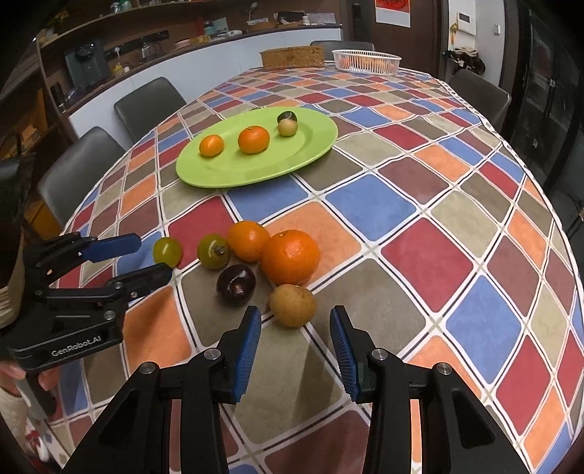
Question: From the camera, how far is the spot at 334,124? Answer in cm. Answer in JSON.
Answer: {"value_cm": 26}

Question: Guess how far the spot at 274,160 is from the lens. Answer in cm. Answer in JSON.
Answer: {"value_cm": 25}

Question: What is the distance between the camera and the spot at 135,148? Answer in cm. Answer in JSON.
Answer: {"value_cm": 41}

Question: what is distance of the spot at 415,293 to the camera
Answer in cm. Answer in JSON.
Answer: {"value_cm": 15}

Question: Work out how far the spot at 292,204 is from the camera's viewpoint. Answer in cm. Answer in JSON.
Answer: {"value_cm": 21}

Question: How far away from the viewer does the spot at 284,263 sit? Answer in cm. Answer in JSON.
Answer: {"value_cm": 14}

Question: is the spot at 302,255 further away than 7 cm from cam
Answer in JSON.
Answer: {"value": true}

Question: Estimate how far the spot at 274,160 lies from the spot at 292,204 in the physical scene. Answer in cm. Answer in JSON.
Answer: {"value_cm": 8}

